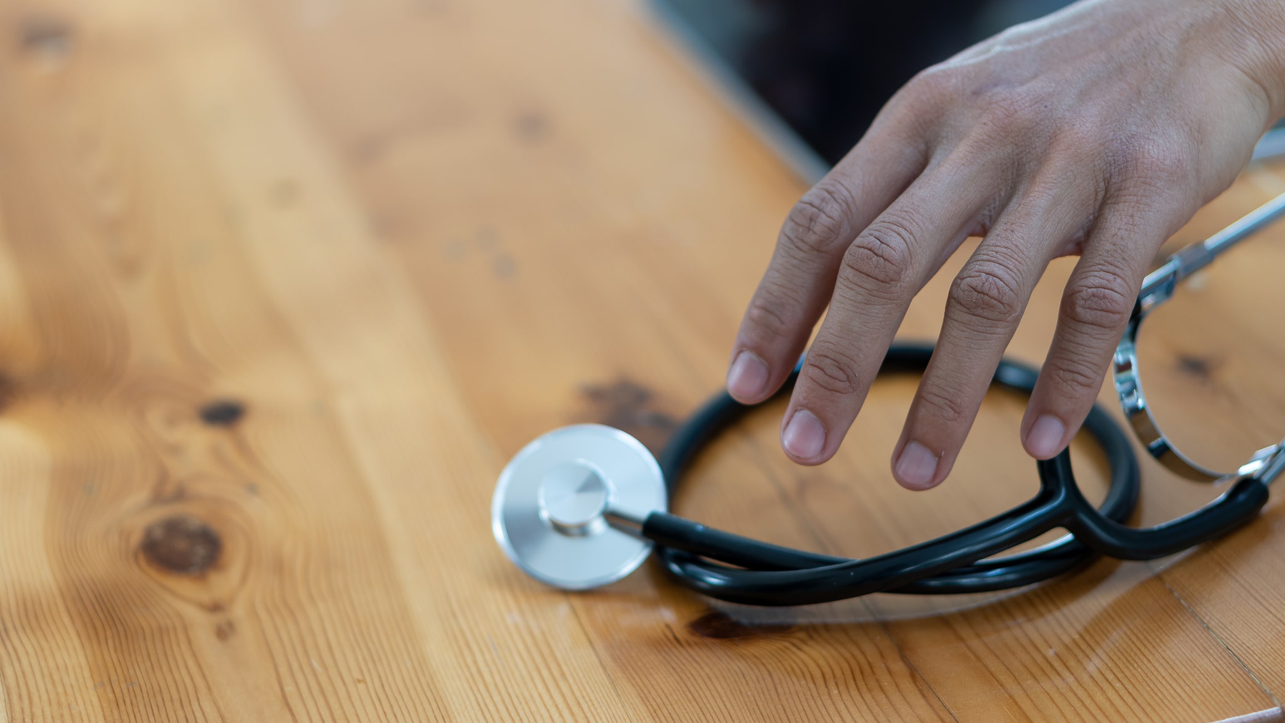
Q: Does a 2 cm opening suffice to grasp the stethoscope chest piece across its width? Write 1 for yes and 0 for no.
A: 0
